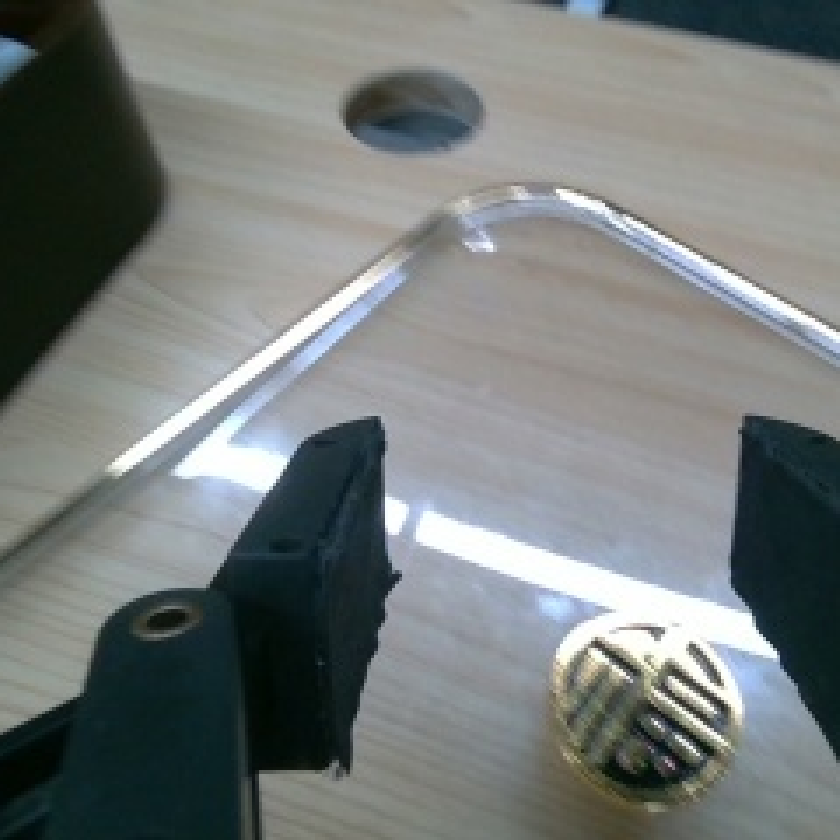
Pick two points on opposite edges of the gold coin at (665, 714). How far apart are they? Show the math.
Real size ≈ 3.4 cm
Edge pixels: (555, 696), (741, 727)
Size in pixels = √((741 − 555)² + (727 − 696)²) = 189 px
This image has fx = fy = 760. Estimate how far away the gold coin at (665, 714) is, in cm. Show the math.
Distance from the camera = focal length × real size ÷ size in pixels = 760 × 3.4 ÷ 189 = 13.7 cm
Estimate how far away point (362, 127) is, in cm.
26.7
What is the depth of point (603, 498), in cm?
18.7
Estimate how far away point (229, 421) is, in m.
0.20
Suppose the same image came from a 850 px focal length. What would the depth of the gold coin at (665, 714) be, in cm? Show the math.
Distance from the camera = focal length × real size ÷ size in pixels = 850 × 3.4 ÷ 189 = 15.3 cm
